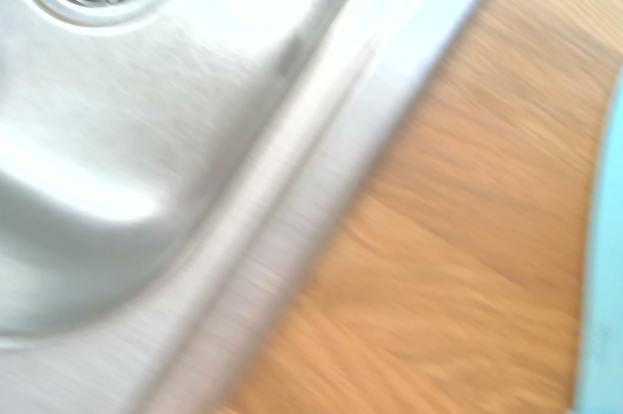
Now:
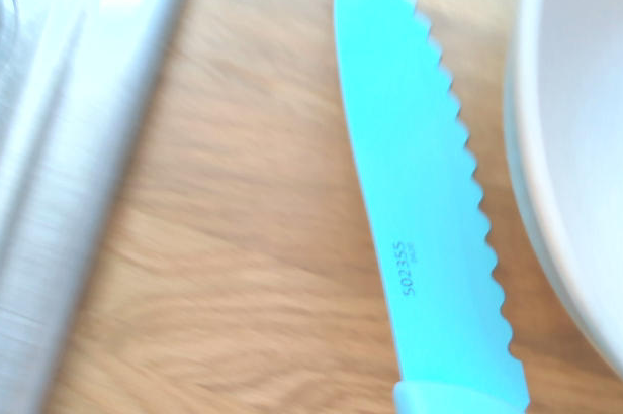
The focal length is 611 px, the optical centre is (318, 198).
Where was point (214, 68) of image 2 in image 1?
[471, 90]
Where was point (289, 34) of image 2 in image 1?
[543, 76]
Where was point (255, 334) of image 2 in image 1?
[448, 320]
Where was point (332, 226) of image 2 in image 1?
[534, 247]
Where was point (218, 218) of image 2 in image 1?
[442, 220]
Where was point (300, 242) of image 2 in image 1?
[505, 255]
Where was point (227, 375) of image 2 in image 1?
[417, 347]
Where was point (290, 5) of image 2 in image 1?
[551, 50]
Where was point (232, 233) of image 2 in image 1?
[450, 235]
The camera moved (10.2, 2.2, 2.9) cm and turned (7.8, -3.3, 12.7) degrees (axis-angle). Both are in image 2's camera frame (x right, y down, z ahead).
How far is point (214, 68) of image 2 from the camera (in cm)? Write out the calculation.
In image 1: (471, 90)
Lens distortion: small
Without the rotation = (471, 90) rotated by (-7.8, 3.3, -12.7) degrees = (487, 138)
Shift in x = 487 - 214 = 273 px
Pixels from centre = 487 - 318 = 169 px
Depth = (focal length × move right - pixels from centre × move ahead) / shift = (611 × 10.2 - 169 × 2.9) / 273 = (6232.2 - 490.1) / 273 = 5742.1 / 273 = 21.0 cm
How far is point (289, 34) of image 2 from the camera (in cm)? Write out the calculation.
In image 1: (543, 76)
Lens distortion: small
Without the rotation = (543, 76) rotated by (-7.8, 3.3, -12.7) degrees = (554, 108)
Shift in x = 554 - 289 = 265 px
Pixels from centre = 554 - 318 = 236 px
Depth = (focal length × move right - pixels from centre × move ahead) / shift = (611 × 10.2 - 236 × 2.9) / 265 = (6232.2 - 684.4) / 265 = 5547.8 / 265 = 20.9 cm
